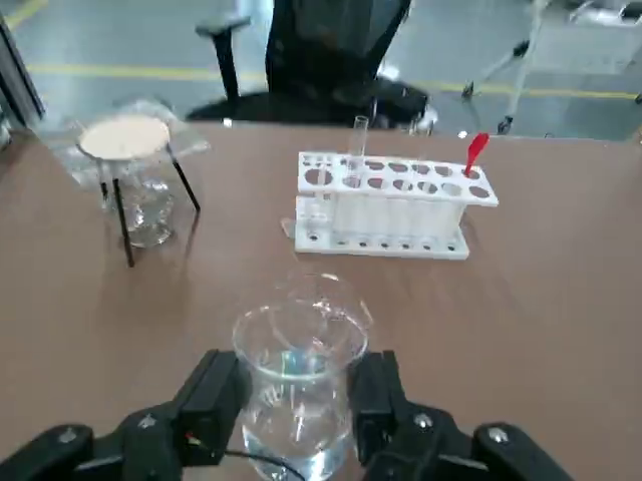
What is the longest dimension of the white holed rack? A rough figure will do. 21cm
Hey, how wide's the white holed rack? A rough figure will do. 12cm
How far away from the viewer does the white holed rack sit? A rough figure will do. 46cm
